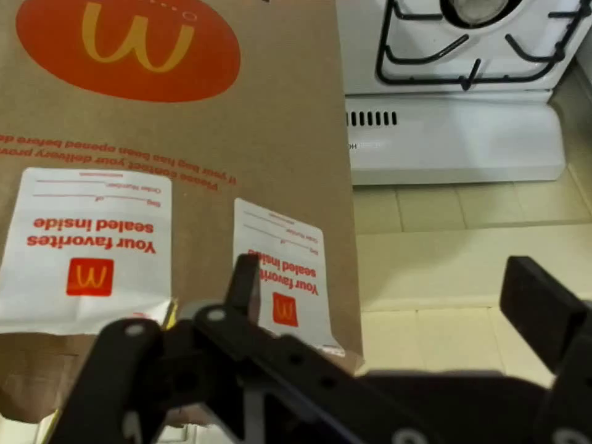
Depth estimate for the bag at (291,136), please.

26.2 cm

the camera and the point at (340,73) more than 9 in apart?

yes

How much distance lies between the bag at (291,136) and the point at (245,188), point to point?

5.4 cm

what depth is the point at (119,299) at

16.6 cm

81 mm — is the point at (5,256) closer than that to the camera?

no

